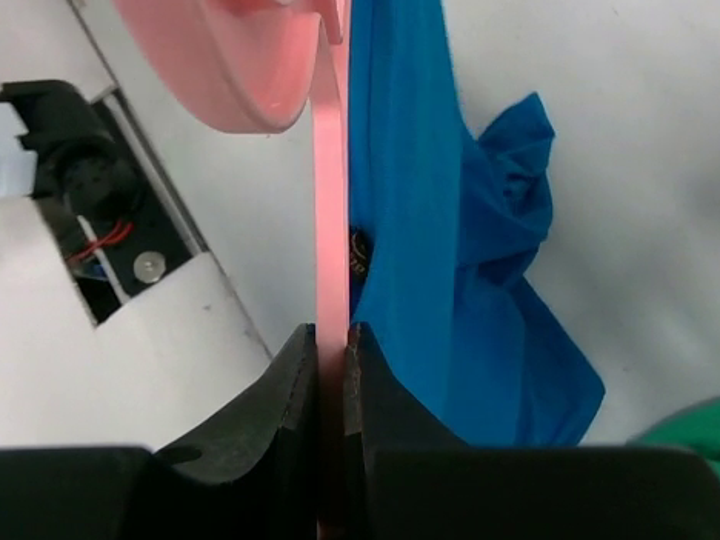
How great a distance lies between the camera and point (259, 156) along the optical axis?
0.57m

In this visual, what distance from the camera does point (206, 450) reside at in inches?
2.91

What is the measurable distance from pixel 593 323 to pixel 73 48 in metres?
0.57

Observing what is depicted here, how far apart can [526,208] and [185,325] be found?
31.2cm

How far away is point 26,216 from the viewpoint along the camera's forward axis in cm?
59.6

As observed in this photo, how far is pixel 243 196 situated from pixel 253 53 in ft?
1.64

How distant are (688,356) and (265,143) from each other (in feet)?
1.32

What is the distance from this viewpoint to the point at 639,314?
0.49 m

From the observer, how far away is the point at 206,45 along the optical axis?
0.06 meters

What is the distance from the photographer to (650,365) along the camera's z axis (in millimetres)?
477

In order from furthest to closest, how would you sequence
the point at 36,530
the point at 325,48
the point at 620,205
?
the point at 620,205
the point at 325,48
the point at 36,530

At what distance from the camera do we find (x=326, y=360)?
11.6cm

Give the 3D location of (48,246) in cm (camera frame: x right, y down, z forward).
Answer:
(-30.2, -2.2, 58.5)

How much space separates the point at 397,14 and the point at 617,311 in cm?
40.1

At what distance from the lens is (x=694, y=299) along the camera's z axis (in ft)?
1.58

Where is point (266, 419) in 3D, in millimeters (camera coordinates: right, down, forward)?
(-13, 21, 87)

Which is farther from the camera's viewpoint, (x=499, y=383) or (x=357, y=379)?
(x=499, y=383)

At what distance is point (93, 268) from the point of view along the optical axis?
1.880 ft

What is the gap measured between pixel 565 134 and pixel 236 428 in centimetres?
50.2

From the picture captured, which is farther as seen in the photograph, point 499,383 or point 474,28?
point 474,28

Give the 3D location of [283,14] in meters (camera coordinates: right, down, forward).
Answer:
(-0.011, -0.037, 0.087)

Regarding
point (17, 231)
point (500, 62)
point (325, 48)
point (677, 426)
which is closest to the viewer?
point (325, 48)

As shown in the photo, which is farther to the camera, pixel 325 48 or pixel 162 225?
pixel 162 225
